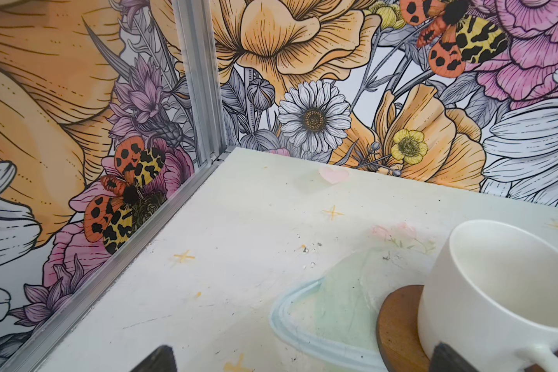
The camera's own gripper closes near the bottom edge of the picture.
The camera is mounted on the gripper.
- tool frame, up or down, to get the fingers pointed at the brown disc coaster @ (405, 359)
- Down
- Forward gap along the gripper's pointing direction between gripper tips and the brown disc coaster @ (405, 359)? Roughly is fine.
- About 8 cm
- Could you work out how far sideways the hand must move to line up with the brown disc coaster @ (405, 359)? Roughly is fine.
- 9 cm to the right
